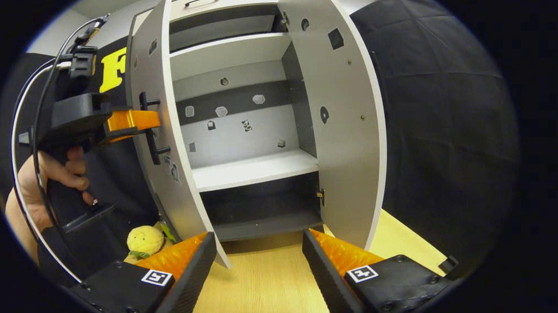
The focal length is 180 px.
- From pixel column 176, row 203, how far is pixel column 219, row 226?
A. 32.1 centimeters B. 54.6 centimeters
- A.
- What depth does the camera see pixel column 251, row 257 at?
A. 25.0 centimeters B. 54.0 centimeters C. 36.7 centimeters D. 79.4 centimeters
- B.
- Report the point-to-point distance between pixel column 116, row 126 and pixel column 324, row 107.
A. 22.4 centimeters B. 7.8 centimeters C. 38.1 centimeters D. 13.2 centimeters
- C.
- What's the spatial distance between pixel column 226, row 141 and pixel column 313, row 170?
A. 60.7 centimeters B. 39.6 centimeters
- B.
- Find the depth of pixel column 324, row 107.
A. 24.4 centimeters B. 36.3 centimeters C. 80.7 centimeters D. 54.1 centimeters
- B.
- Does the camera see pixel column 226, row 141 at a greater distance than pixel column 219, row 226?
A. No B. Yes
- B.
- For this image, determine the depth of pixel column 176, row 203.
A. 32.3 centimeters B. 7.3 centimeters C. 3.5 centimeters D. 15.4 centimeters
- A.
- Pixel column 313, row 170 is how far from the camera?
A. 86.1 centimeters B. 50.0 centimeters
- B.
